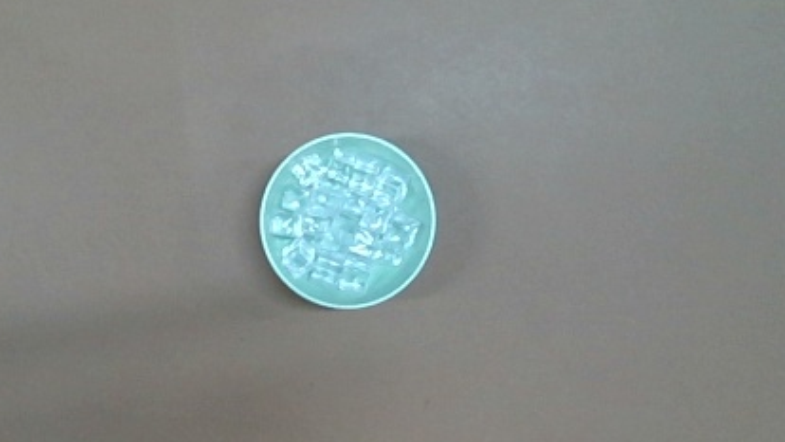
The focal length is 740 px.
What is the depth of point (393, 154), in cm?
56.5
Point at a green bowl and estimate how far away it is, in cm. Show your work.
Location: (347, 203)
Opposite edges: (260, 221), (435, 221)
Span in the image = 435 − 260 = 175 px
Actual span ≈ 13.5 cm
Depth = focal length × actual span / span in the image = 740 × 13.5 / 175 = 57.1 cm
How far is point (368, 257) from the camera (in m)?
0.58
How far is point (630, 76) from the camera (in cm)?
59.0
